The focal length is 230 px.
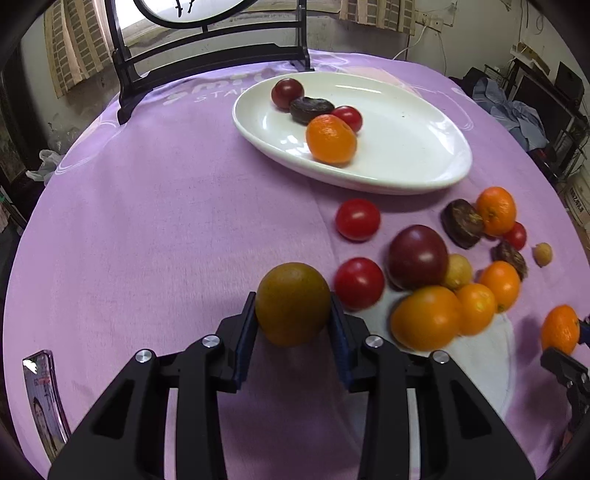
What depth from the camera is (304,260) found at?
5.69 inches

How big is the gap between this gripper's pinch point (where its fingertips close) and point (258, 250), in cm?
4.1

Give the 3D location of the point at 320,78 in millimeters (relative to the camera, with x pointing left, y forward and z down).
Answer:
(-41, 260, -234)

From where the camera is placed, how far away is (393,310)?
0.127 meters

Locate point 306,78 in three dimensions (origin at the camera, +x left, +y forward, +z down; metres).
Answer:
(-0.022, 0.256, -0.230)

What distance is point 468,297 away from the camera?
0.325ft

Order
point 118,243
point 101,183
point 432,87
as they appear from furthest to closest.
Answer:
point 432,87 > point 101,183 > point 118,243

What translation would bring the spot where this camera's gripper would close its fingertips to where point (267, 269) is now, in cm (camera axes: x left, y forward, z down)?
(1.5, 1.1, -1.8)

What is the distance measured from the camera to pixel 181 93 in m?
0.296

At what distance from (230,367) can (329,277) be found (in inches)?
3.37

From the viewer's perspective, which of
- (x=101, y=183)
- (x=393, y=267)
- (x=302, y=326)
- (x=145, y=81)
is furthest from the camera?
(x=145, y=81)

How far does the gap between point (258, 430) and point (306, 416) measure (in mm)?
28

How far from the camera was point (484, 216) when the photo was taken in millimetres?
145

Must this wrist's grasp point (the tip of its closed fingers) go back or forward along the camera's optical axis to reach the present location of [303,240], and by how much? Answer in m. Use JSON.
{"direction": "forward", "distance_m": 0.021}

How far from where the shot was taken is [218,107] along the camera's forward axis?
0.815 ft

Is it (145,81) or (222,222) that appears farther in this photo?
(145,81)

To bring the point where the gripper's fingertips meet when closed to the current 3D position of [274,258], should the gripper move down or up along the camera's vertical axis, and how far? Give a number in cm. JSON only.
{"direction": "up", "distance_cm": 2.5}

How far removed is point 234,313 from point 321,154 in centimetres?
13.0

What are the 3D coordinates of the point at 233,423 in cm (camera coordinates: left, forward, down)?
(3.2, 9.3, 9.9)

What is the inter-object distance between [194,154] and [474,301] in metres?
0.260

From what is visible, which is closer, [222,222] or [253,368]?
[253,368]

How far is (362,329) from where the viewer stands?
88 millimetres

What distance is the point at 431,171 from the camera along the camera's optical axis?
7.14 inches

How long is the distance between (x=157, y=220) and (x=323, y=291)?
14.2 cm

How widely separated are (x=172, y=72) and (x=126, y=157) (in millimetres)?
236

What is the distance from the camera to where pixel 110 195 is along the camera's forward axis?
17.6 centimetres

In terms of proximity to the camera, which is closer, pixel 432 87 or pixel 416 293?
pixel 416 293
